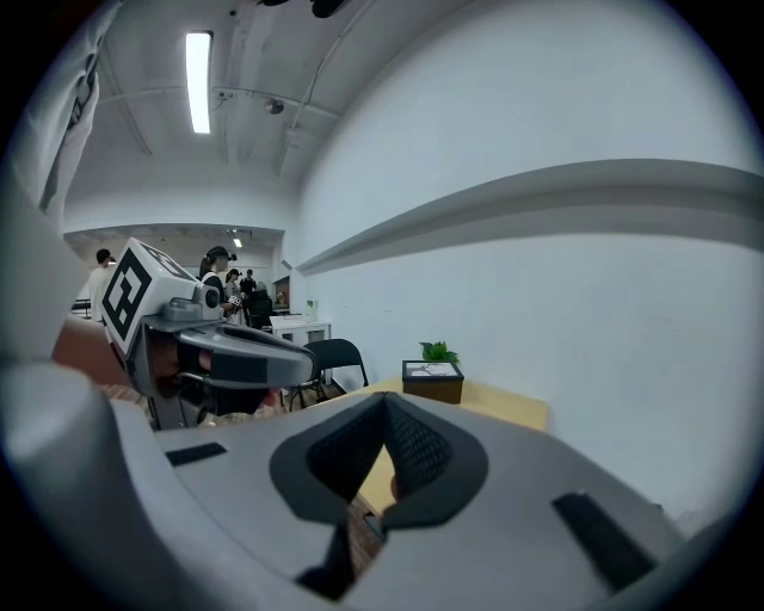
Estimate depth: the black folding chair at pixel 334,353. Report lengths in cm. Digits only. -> 114
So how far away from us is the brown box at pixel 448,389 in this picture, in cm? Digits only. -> 56
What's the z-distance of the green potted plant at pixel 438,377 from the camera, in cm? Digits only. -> 55
